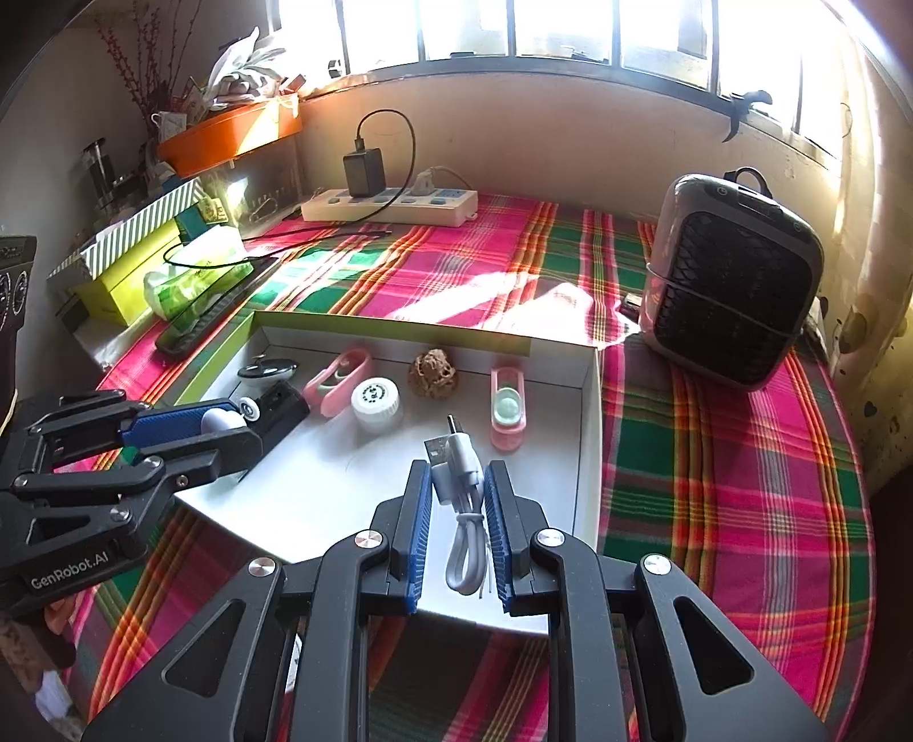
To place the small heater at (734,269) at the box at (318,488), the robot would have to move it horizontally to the left in the image.
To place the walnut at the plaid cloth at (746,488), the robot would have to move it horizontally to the right in the image.
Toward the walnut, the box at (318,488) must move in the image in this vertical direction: up.
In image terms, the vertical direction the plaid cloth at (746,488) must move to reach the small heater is up.
